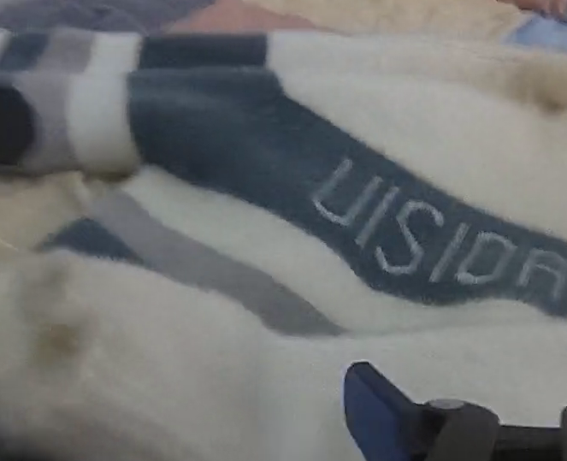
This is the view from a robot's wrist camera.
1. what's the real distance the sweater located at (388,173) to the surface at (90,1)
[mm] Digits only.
363
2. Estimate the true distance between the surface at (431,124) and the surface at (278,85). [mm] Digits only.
95
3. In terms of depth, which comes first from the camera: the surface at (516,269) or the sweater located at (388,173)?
surface at (516,269)
